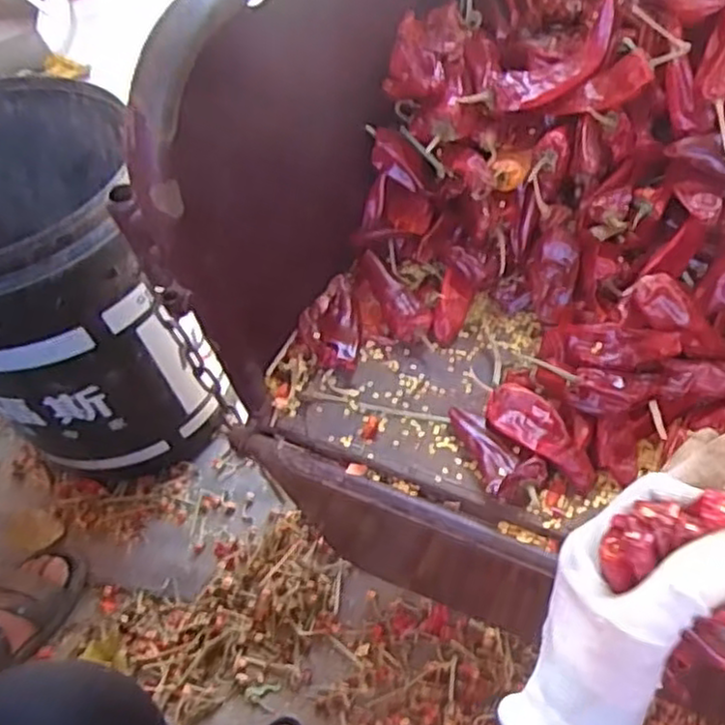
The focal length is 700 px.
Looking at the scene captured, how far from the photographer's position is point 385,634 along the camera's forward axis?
0.80 metres

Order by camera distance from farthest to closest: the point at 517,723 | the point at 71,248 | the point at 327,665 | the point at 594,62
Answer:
the point at 327,665, the point at 71,248, the point at 594,62, the point at 517,723

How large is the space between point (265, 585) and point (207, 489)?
0.508ft

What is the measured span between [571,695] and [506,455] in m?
0.17

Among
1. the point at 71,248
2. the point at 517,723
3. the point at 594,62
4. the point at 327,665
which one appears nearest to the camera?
the point at 517,723

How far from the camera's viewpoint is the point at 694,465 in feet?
0.96

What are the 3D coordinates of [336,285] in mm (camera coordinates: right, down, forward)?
(-10, -49, 509)

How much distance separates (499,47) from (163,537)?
0.69 meters

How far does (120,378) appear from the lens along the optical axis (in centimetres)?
81.8

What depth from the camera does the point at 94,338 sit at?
2.505 feet

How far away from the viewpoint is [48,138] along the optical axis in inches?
35.97

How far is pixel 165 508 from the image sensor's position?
929 mm

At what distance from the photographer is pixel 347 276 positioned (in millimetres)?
514

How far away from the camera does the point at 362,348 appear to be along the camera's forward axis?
48.6cm

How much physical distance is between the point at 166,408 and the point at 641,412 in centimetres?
61.5

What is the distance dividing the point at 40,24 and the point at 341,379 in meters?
1.38

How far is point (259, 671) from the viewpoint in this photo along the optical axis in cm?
81.3

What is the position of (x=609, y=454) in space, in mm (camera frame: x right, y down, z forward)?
(146, 55, 384)

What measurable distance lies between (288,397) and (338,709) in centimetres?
46.9

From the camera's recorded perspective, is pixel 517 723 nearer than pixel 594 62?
Yes

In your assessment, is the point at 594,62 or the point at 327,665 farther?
the point at 327,665

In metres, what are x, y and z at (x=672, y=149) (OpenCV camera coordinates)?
(0.192, -0.128, 0.411)
